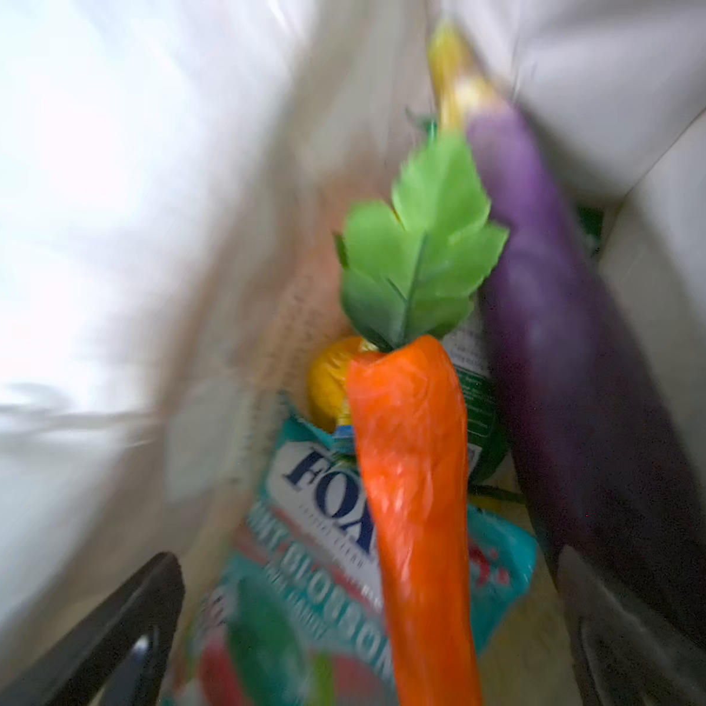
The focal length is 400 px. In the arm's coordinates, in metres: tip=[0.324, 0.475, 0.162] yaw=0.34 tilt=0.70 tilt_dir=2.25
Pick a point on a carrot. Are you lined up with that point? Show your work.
Carrot: at (416, 489)
Going straight down, the gripper lands at: (383, 544)
Offset right in the image ≈ 0.011 m
Offset up in the image ≈ 0.015 m
Image right, in the arm's axes = (cos(yaw), sin(yaw)) = (cos(0.34), sin(0.34)) = (0.943, 0.333)
Image up, in the arm's axes = (-sin(yaw), cos(yaw)) = (-0.333, 0.943)
Move = offset right * image right + offset up * image up = 0.011 * (0.943, 0.333) + 0.015 * (-0.333, 0.943) = (0.005, 0.018) m
Goal = tip + move = (0.324, 0.475) + (0.005, 0.018) = (0.329, 0.493) m
Length of the move = sqrt(0.005^2 + 0.018^2) = 0.019 m
Lined up (within 0.02 m)? 0.019 < 0.02, so yes
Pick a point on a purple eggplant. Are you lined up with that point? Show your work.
Purple eggplant: at (575, 392)
Going straight down, the gripper lands at: (383, 544)
Offset right in the image ≈ 0.057 m
Offset up in the image ≈ 0.041 m
Image right, in the arm's axes = (cos(yaw), sin(yaw)) = (cos(0.34), sin(0.34)) = (0.943, 0.333)
Image up, in the arm's axes = (-sin(yaw), cos(yaw)) = (-0.333, 0.943)
Move = offset right * image right + offset up * image up = 0.057 * (0.943, 0.333) + 0.041 * (-0.333, 0.943) = (0.040, 0.058) m
Goal = tip + move = (0.324, 0.475) + (0.040, 0.058) = (0.364, 0.533) m
Length of the move = sqrt(0.040^2 + 0.058^2) = 0.070 m
Lined up (within 0.02 m)? 0.070 >= 0.02, so no
